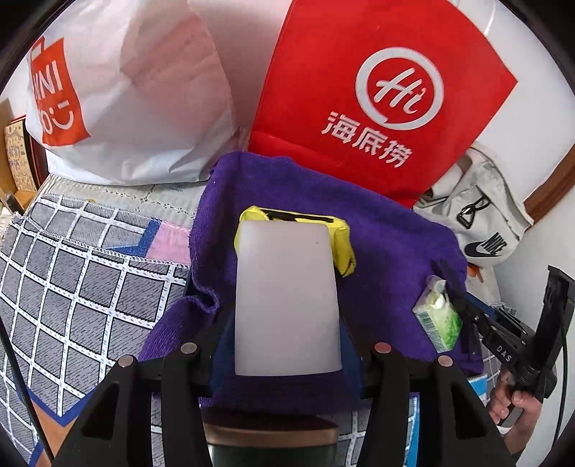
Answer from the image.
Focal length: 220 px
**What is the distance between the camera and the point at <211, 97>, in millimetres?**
148 millimetres

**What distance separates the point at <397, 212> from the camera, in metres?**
0.243 metres

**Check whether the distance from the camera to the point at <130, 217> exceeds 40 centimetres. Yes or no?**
No

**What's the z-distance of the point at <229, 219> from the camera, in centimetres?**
18.2 centimetres

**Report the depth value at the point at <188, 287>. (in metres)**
0.128 metres

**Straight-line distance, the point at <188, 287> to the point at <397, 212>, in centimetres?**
24.0 centimetres

